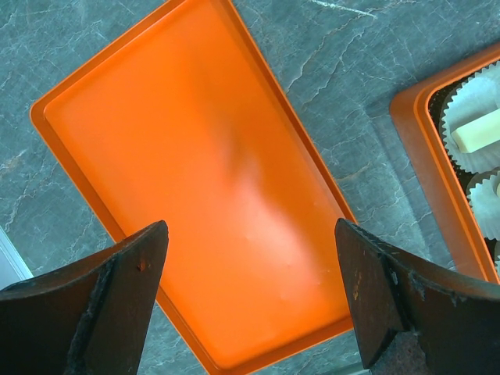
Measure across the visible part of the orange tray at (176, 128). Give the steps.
Real span ≈ 33.2 cm
Edges: (116, 40), (321, 340)
Span in pixels = √((321 - 116)² + (340 - 40)²) = 363 px
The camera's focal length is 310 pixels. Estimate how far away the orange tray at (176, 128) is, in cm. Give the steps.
Distance from the camera = focal length · real span / span in pixels = 310 · 33.2 / 363 = 28.4 cm
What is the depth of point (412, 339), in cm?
7.8
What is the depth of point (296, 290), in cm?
29.2
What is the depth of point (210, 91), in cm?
26.0
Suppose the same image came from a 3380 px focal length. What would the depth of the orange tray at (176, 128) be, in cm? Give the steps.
Distance from the camera = focal length · real span / span in pixels = 3380 · 33.2 / 363 = 309.1 cm
